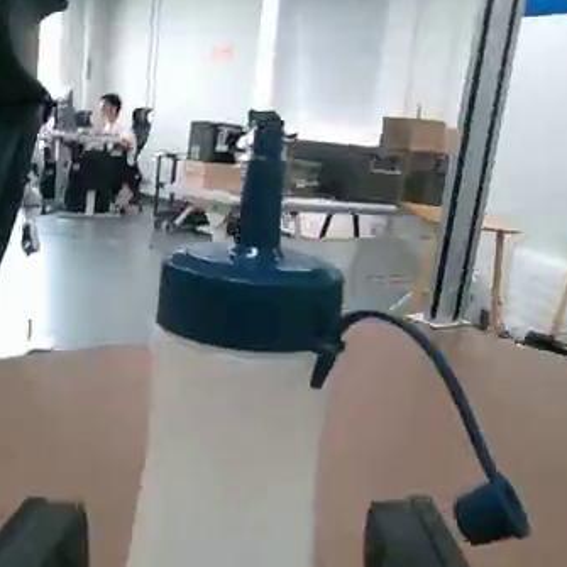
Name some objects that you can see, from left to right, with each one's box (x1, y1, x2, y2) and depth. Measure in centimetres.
office chair: [122, 107, 152, 210]; 601.8 cm
white desk: [171, 183, 399, 234]; 228.8 cm
cardboard box: [183, 161, 244, 195]; 243.7 cm
black monitor: [188, 122, 247, 164]; 248.7 cm
cardboard box: [381, 117, 457, 154]; 304.7 cm

